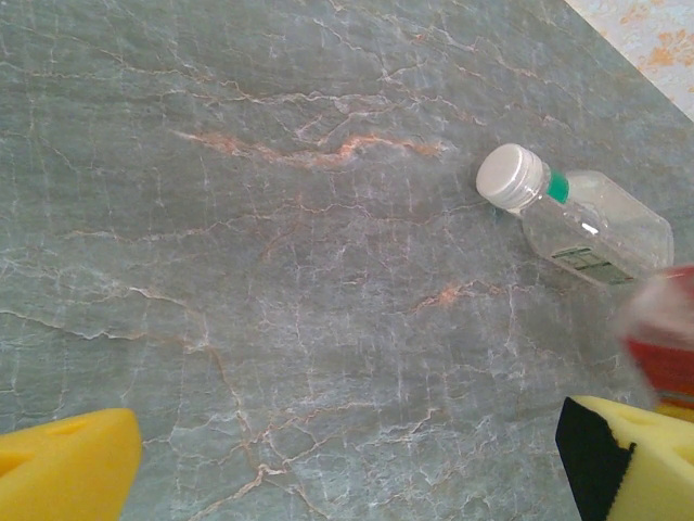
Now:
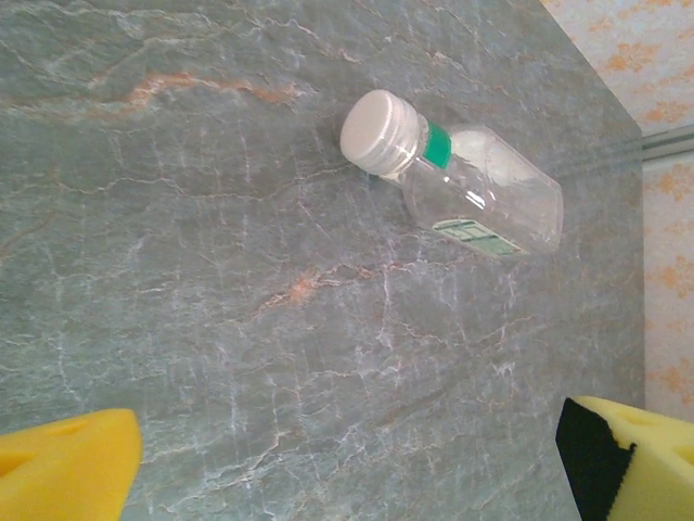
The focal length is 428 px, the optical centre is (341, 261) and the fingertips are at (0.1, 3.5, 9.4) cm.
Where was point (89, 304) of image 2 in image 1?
[314, 287]
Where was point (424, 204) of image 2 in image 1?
[544, 235]
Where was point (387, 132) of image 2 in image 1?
[518, 175]
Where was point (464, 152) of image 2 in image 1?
[579, 192]
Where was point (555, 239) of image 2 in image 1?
[666, 271]
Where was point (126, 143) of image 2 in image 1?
[337, 181]
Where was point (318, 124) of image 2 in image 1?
[457, 171]
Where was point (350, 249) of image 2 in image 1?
[482, 269]
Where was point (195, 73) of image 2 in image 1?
[378, 134]
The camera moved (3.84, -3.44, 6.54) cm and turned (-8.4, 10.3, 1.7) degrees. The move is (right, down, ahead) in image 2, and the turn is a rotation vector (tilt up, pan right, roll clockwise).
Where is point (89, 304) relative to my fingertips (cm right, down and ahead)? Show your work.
In image 1: (314, 287)
Lens distortion: small
Corrected for the turn = (314, 287) rotated by (8.4, -10.3, -1.7) degrees = (235, 226)
Shift in x = 235 - 89 = 146 px
Pixels from centre = 235 - 341 = -106 px
Depth = (focal length * move right - pixels from centre * move ahead) / shift = (428 * 3.84 - (-106) * 6.54) / 146 = (1643.52 - (-693.24)) / 146 = 2336.76 / 146 = 16.0 cm
Right of the camera = (x - centre x) * depth / focal length = (89 - 341) * 16.0 / 428 = -9.4 cm
Down from the camera = (y - centre y) * depth / focal length = (304 - 261) * 16.0 / 428 = 1.6 cm
From the fingertips = (right, down, depth) - fingertips = (-9.4, 1.6, 16.0) - (0.1, 3.5, 9.4) = (-9.5, -1.9, 6.6) cm
If I closed now, would that point be between the fingertips? no
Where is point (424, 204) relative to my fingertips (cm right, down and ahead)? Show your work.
In image 1: (544, 235)
Lens distortion: small
Corrected for the turn = (544, 235) rotated by (8.4, -10.3, -1.7) degrees = (457, 170)
Shift in y = 170 - 204 = -34 px
Pixels from centre = 170 - 261 = -91 px
Depth = (focal length * move down - pixels from centre * move ahead) / shift = (428 * (-3.44) - (-91) * 6.54) / (-34) = (-1472.32 - (-595.14)) / (-34) = -877.18 / (-34) = 25.8 cm
Right of the camera = (x - centre x) * depth / focal length = (424 - 341) * 25.8 / 428 = 5.0 cm
Down from the camera = (y - centre y) * depth / focal length = (204 - 261) * 25.8 / 428 = -3.4 cm
From the fingertips = (right, down, depth) - fingertips = (5.0, -3.4, 25.8) - (0.1, 3.5, 9.4) = (4.9, -6.9, 16.4) cm
If I closed now, would that point be between the fingertips? no
